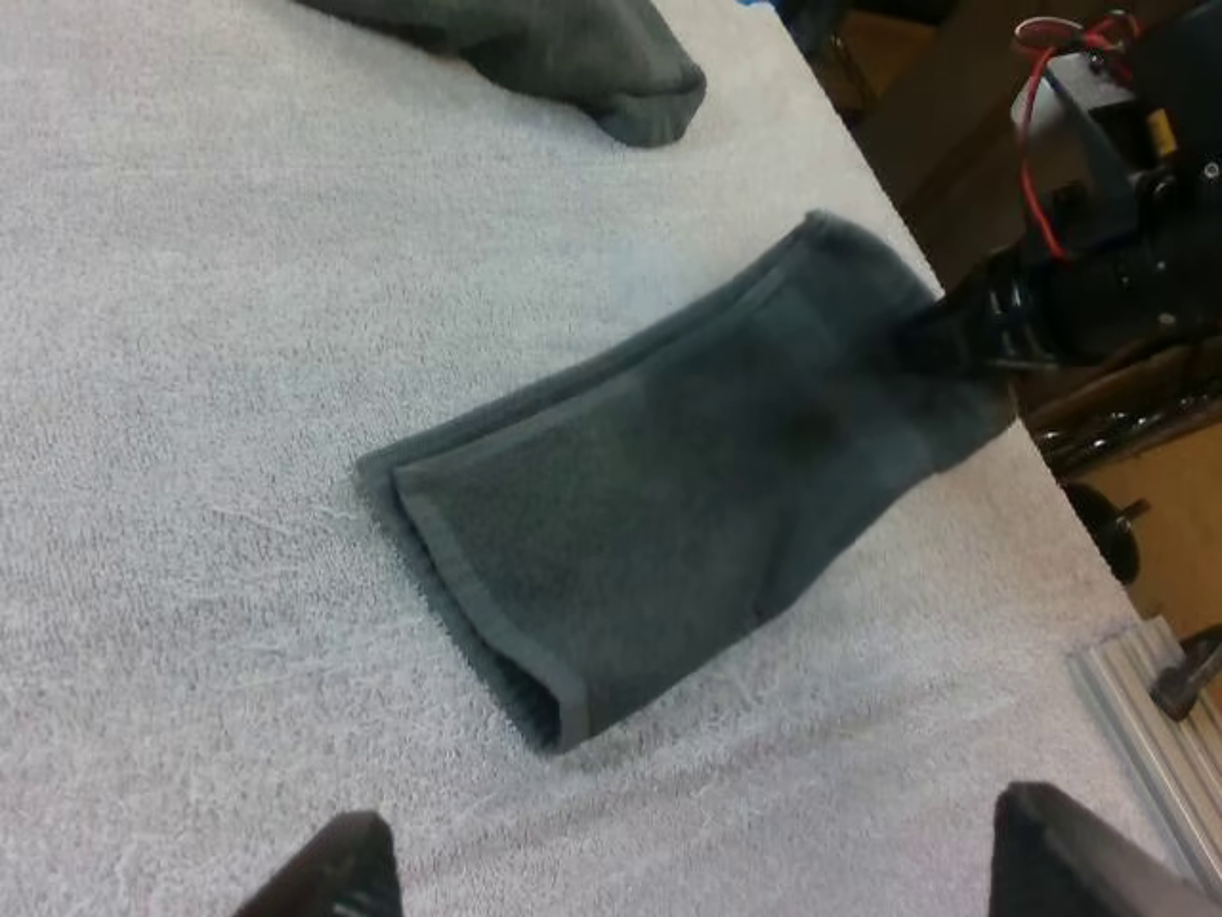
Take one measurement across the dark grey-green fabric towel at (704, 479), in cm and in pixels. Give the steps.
True size ~ 12.7 cm
Endpoints: (621, 345), (784, 608)
Apparent size = sqrt((784 - 621)**2 + (608 - 345)**2) = 309 px
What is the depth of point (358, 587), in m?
0.386
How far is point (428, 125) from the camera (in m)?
0.503
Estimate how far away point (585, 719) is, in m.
0.384
